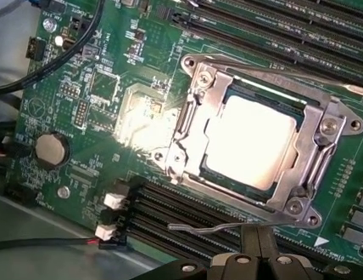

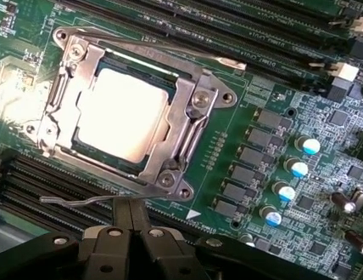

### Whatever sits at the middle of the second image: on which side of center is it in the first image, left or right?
Right

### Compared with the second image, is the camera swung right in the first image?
No

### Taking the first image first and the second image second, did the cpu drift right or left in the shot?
Left

